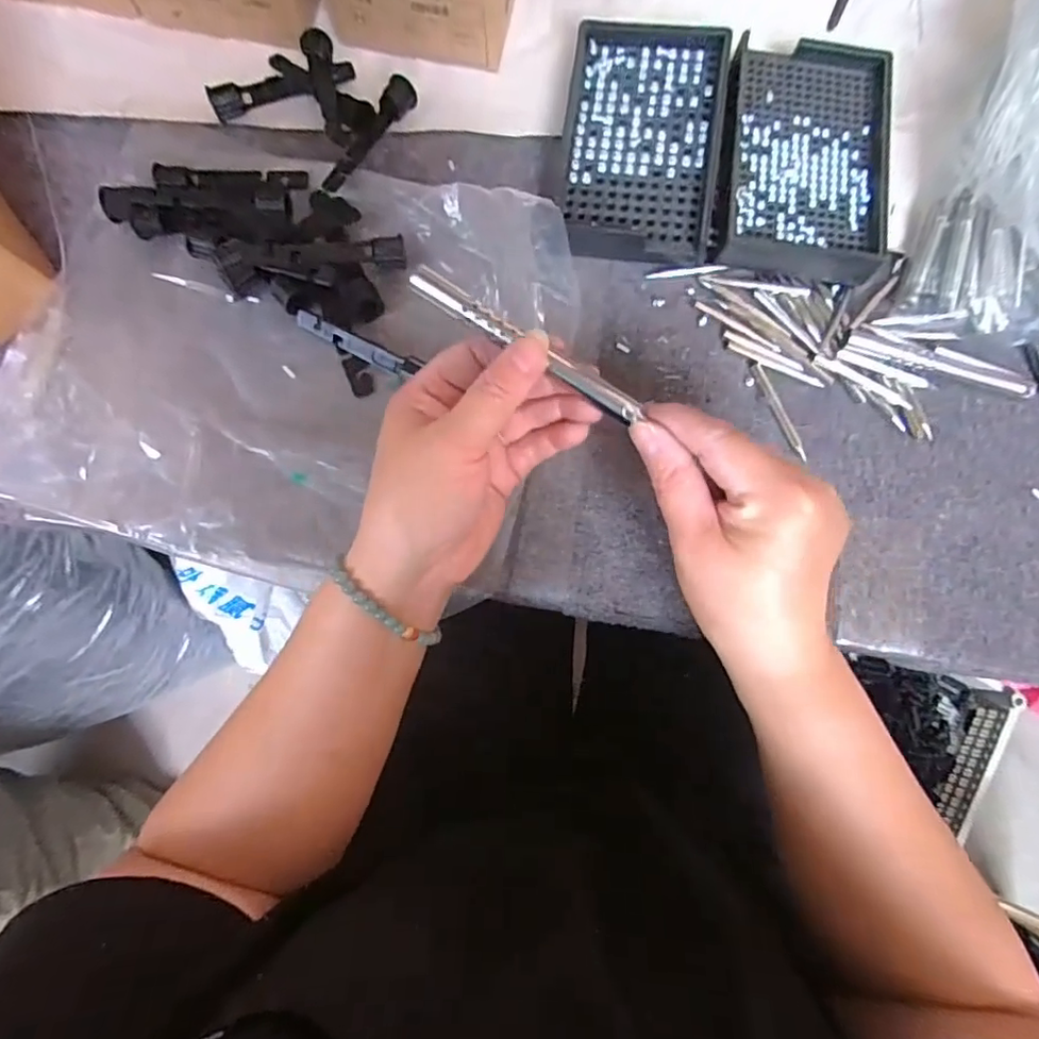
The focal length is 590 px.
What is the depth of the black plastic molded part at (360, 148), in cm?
34.7
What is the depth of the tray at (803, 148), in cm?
33.8
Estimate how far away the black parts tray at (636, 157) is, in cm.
34.4
